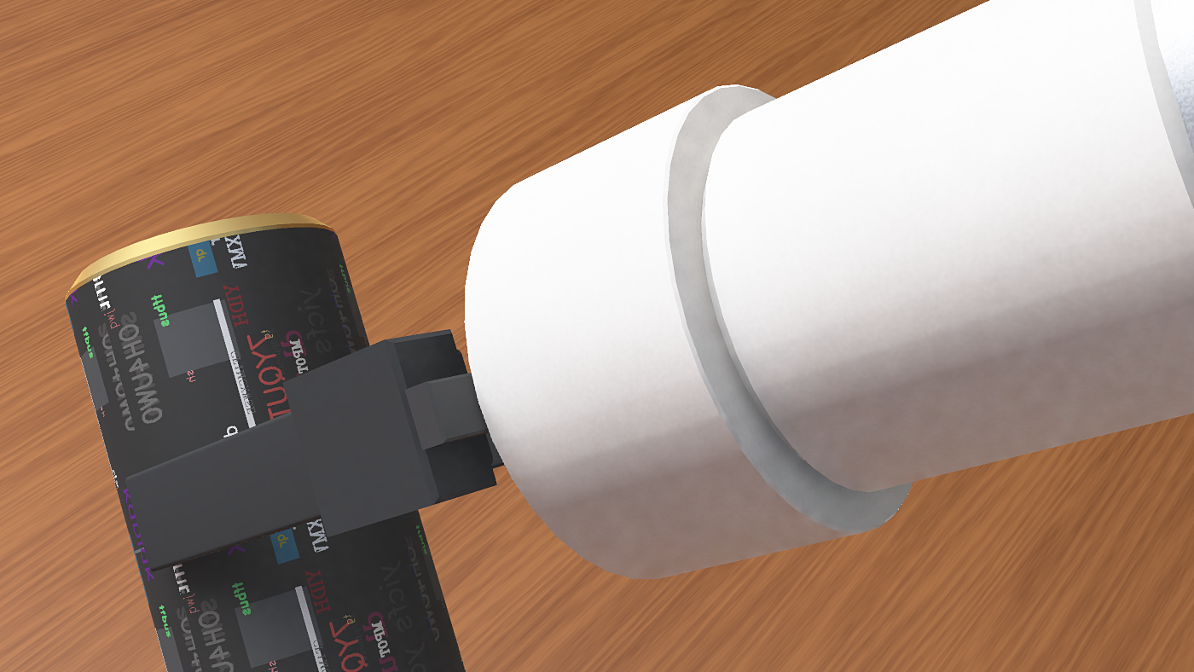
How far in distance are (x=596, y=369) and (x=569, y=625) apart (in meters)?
0.518

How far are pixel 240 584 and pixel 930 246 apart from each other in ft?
0.577

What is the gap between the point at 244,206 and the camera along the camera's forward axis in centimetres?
103.8

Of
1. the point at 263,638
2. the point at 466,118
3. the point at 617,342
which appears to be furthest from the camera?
the point at 466,118

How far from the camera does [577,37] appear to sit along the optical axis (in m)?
1.261

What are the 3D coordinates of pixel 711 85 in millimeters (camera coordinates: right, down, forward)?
(100, -219, 1183)

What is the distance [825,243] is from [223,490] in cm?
14.2

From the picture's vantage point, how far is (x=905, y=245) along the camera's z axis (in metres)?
0.188

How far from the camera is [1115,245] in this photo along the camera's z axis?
0.173 metres

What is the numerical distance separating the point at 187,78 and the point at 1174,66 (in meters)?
1.148

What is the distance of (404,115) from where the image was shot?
3.768 ft

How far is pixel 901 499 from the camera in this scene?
0.242 m

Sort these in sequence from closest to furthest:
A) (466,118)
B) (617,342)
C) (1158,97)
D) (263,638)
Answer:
1. (1158,97)
2. (617,342)
3. (263,638)
4. (466,118)

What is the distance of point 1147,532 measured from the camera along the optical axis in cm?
75.8

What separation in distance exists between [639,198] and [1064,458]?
65.8cm

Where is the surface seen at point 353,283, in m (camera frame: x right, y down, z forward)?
(-0.172, -0.037, 0.957)

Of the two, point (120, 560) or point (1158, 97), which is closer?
point (1158, 97)

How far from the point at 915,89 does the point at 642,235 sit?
4.6cm

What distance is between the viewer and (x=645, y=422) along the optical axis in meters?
0.212

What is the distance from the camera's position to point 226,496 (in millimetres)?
274

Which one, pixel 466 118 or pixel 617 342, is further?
pixel 466 118

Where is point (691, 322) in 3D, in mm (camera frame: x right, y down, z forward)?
(14, -2, 205)
